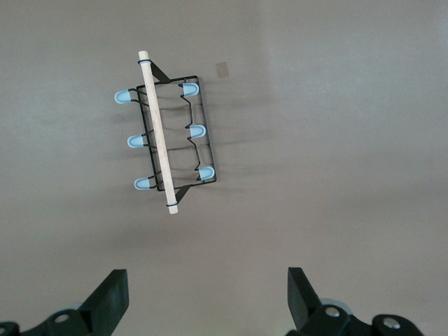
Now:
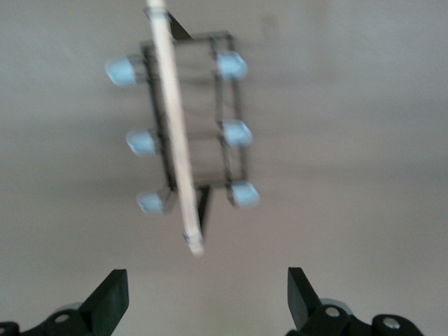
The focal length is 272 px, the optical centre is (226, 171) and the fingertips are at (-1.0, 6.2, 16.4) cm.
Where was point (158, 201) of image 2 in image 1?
[147, 184]
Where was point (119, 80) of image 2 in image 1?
[118, 107]
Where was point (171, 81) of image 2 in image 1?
[154, 103]
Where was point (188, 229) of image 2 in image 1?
[169, 200]
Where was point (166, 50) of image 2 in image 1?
[150, 85]
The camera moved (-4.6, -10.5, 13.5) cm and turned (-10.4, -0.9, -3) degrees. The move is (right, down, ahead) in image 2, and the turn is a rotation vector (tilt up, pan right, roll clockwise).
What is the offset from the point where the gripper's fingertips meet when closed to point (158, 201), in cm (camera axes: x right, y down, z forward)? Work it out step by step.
Same point in image 1: (147, 184)
Lens distortion: small
With the camera's turn undone = (147, 184) rotated by (10.4, 0.9, 3) degrees = (152, 130)
Disparity in y = 130 − 201 = -71 px
Pixels from centre = 130 − 171 = -41 px
Depth = (focal length × move down − pixels from centre × move ahead) / disparity = (272 × (-10.5) − (-41) × 13.5) / (-71) = (-2856 − (-553.5)) / (-71) = -2302.5 / (-71) = 32.4 cm
Right of the camera = (x − centre x) × depth / focal length = (158 − 226) × 32.4 / 272 = -8.1 cm
Down from the camera = (y − centre y) × depth / focal length = (201 − 171) × 32.4 / 272 = 3.6 cm
Offset = (right, down, depth) − fingertips = (-8.1, 3.6, 32.4) − (-1.0, 6.2, 16.4) = (-7.1, -2.6, 16.0) cm
Between the fingers? no
